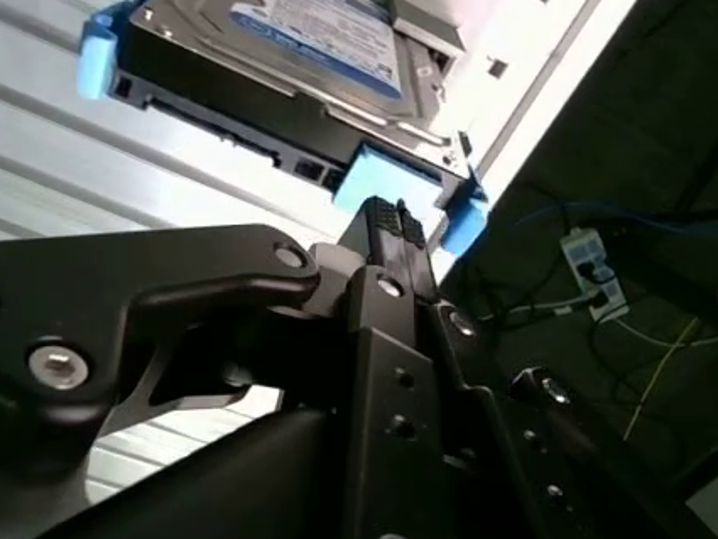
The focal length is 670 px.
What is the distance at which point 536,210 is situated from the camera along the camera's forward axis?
1.302 m

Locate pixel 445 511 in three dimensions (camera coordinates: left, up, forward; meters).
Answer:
(-0.010, -0.027, 0.074)

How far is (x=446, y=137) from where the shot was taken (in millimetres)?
206

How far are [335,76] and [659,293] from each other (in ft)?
4.437

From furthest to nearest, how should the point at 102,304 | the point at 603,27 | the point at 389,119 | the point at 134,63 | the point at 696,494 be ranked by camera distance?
the point at 696,494, the point at 603,27, the point at 389,119, the point at 134,63, the point at 102,304

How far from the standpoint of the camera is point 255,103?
180mm

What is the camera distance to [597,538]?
0.081 meters

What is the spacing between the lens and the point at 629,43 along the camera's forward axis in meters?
1.130

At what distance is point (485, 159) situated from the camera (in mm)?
358

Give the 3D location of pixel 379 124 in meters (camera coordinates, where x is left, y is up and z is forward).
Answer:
(-0.006, 0.041, 0.191)

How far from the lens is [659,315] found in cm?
142.9

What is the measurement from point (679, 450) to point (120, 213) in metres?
1.660

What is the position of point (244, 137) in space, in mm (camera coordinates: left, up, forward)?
(32, 36, 186)

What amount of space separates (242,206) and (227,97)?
0.648 ft

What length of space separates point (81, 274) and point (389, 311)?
5.2 cm

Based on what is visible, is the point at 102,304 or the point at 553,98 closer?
the point at 102,304

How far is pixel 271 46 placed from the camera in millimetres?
195

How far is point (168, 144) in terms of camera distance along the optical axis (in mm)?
352

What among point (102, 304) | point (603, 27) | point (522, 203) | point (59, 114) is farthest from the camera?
point (522, 203)

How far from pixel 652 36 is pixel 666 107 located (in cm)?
13.2

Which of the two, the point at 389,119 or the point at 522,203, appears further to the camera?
the point at 522,203

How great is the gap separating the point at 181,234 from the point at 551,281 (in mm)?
1355

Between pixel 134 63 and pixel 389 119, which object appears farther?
pixel 389 119
